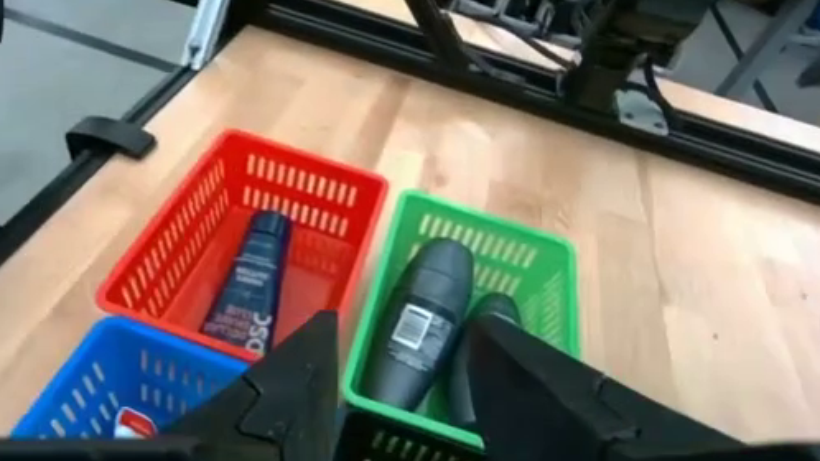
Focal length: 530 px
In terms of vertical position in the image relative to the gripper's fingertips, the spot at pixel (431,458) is further down.
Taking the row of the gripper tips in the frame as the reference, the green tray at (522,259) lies above it.
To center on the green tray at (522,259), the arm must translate right.
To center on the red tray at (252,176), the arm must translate left.
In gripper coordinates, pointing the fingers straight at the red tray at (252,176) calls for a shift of 7.6 cm left and 3.2 cm down.
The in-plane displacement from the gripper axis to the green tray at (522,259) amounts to 10.0 cm right and 7.7 cm down.
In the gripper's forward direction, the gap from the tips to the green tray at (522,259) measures 22.0 cm.
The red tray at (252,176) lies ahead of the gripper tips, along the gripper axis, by 25.3 cm.
